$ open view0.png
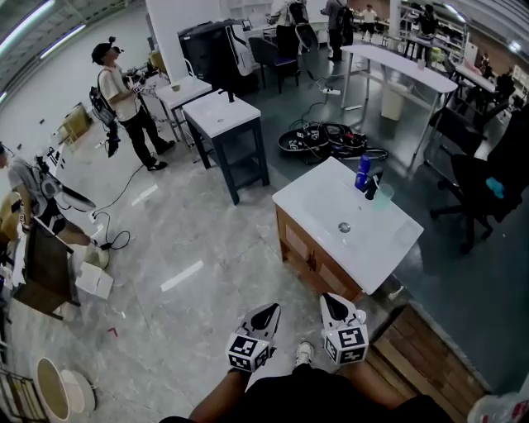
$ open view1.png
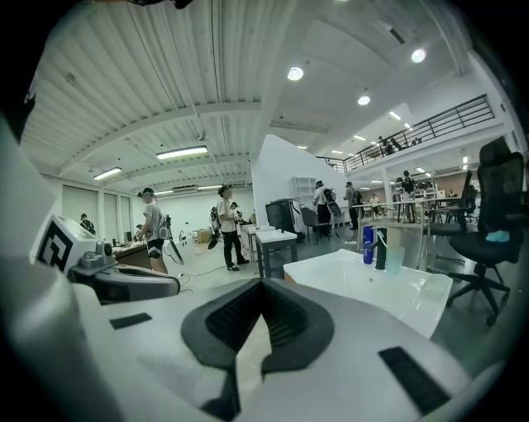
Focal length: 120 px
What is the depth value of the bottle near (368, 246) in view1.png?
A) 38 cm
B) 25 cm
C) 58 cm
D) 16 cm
A) 38 cm
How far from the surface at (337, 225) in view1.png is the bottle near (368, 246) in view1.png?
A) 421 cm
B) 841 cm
A) 421 cm
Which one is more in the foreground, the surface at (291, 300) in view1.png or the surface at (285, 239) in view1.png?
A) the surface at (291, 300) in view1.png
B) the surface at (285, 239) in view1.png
A) the surface at (291, 300) in view1.png
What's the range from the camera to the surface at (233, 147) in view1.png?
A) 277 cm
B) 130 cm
A) 277 cm
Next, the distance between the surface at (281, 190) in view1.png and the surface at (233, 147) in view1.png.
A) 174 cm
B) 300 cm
A) 174 cm
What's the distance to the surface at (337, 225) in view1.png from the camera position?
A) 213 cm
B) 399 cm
B) 399 cm
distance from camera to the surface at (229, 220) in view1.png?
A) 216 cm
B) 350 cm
A) 216 cm
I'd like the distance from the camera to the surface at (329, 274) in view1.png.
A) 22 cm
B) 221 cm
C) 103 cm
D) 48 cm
D) 48 cm
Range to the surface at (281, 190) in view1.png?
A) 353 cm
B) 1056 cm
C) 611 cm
A) 353 cm
